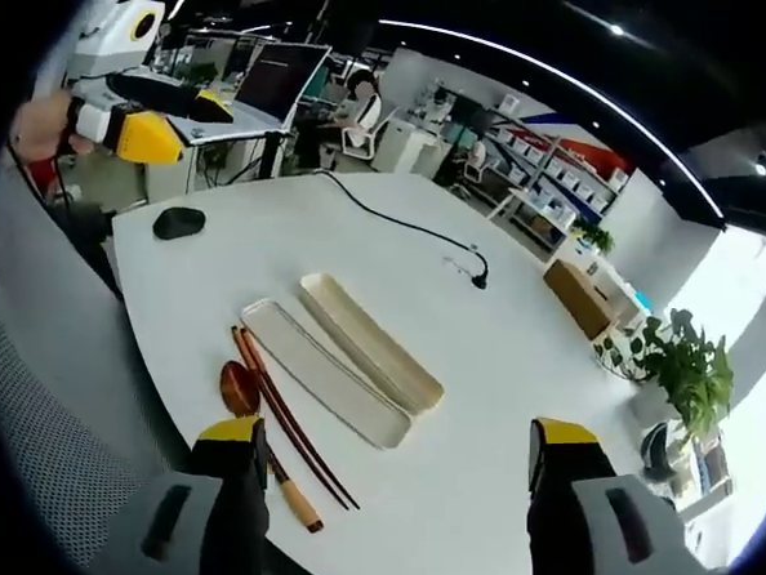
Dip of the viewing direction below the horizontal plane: 37°
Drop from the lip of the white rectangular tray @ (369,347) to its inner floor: 1.5cm
